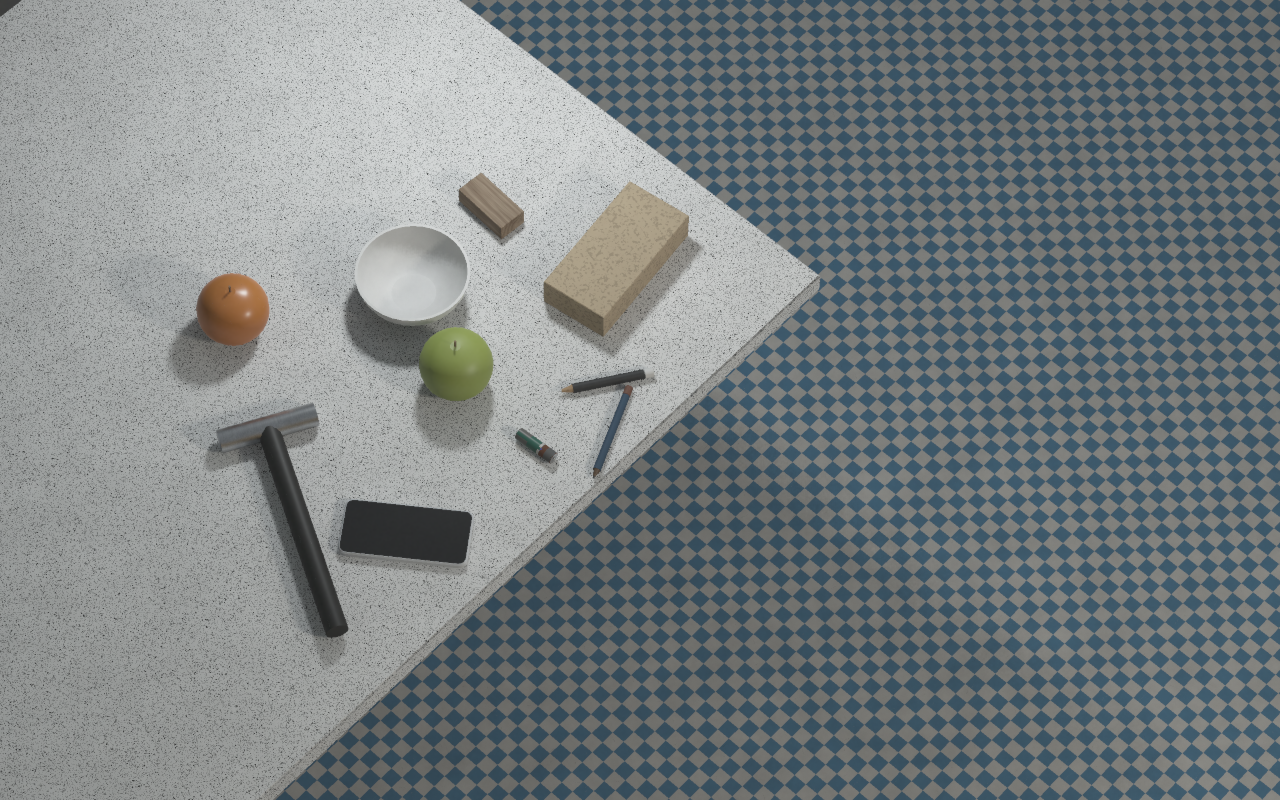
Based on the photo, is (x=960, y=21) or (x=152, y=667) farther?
(x=960, y=21)

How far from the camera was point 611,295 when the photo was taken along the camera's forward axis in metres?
3.937

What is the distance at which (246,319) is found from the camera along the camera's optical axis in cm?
388.9

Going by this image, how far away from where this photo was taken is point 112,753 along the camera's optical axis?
3.685 meters

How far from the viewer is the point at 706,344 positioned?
3955mm

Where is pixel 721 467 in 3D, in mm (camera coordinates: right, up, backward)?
(107, -88, -4636)

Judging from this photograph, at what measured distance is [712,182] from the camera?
4867 millimetres

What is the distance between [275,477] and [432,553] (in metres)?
0.192

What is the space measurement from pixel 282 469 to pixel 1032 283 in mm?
1348

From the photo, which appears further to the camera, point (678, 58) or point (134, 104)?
point (678, 58)

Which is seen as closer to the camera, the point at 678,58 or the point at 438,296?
the point at 438,296

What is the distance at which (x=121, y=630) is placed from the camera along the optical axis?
3.758m

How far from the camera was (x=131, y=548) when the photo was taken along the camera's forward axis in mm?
3809

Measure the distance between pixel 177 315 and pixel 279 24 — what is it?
1.366 feet

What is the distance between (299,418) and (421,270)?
0.798 feet

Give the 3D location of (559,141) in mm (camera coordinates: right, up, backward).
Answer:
(-93, 299, -4092)

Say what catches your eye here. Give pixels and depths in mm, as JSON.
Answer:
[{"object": "bowl", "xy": [412, 274], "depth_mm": 3990}, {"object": "block", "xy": [491, 205], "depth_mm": 4017}]

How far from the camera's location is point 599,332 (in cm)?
395.4
